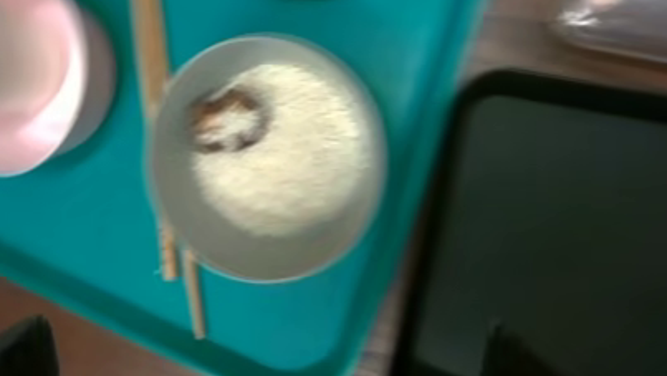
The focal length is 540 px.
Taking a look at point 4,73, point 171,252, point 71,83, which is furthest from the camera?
point 171,252

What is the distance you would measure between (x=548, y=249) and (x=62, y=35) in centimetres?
28.3

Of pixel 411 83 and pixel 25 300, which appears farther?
pixel 25 300

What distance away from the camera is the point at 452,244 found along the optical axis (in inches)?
11.48

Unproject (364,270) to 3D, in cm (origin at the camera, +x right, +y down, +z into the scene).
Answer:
(1.6, 4.4, 29.6)

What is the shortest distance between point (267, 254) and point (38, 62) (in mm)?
174

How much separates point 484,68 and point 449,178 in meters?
0.058

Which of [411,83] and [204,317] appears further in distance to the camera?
[204,317]

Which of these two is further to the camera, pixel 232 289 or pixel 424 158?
pixel 232 289

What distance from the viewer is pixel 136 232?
328 millimetres

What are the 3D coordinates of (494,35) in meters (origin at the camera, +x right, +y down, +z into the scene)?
(0.079, -0.076, 0.273)

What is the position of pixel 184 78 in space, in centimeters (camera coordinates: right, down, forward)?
(-7.5, -5.5, 26.3)

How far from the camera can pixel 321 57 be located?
9.98 inches

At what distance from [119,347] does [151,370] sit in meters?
0.026

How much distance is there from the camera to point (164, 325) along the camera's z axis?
32.9 cm

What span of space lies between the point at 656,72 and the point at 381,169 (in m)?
0.133

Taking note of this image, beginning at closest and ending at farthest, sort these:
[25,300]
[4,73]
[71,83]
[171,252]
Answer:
[4,73], [71,83], [171,252], [25,300]

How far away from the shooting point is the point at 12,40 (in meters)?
0.270

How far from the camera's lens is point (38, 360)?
0.280ft

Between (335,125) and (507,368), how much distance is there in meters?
0.202

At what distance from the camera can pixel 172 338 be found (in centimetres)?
32.5

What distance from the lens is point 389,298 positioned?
29.6 cm

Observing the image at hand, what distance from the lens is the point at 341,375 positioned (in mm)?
297
